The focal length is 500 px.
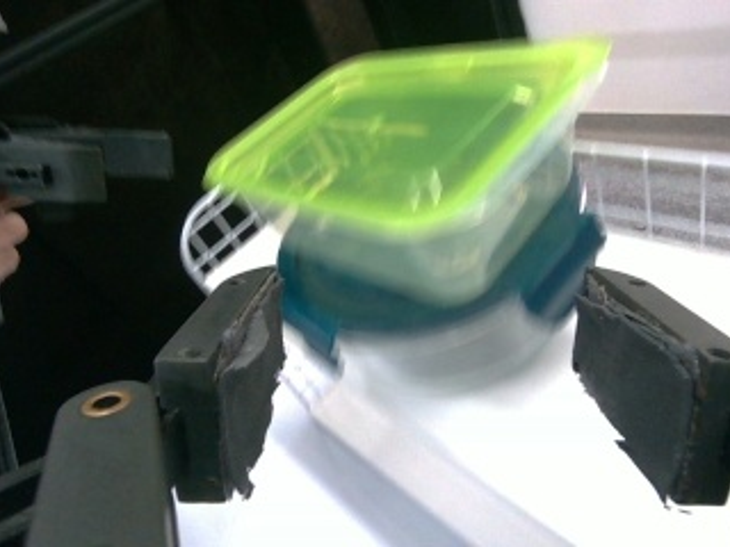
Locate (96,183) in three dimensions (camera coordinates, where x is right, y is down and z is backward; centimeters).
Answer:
(-13.2, -4.5, -25.1)

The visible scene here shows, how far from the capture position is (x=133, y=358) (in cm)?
129.3

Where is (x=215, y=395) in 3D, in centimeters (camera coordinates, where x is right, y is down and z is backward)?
(-2.1, 1.8, -7.2)

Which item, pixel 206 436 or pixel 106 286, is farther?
pixel 106 286

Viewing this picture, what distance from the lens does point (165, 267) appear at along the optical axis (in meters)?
1.285

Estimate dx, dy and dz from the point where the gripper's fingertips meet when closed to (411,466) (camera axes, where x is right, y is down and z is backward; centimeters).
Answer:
(2.6, 15.8, -30.8)

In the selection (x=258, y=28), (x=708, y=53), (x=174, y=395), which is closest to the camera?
(x=174, y=395)

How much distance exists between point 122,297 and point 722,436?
1331mm

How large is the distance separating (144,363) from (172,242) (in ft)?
1.074

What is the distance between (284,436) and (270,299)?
45.6cm

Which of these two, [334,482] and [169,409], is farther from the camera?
[334,482]

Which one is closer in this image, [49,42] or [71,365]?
[49,42]

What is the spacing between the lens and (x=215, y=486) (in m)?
0.075

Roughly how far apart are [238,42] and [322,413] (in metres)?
1.059

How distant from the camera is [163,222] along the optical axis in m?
1.243

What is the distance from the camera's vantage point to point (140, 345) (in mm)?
1297

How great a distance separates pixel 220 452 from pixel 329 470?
423 millimetres

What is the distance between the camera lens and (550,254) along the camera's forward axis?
0.620 ft

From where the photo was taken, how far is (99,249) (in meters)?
1.165

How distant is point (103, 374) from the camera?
4.095ft

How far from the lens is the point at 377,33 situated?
1529 millimetres

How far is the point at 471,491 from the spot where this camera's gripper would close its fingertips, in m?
0.324

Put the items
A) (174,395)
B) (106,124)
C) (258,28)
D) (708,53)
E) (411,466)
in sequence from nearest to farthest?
(174,395) < (411,466) < (106,124) < (258,28) < (708,53)

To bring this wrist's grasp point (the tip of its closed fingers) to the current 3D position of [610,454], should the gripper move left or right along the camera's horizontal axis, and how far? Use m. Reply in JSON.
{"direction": "right", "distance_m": 0.168}

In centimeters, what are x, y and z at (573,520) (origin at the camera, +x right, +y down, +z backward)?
(14.6, 17.3, -33.8)

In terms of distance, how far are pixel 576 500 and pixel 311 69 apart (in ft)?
4.353

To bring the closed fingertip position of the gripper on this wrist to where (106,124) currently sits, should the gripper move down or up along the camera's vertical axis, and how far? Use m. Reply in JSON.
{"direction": "up", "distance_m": 0.323}
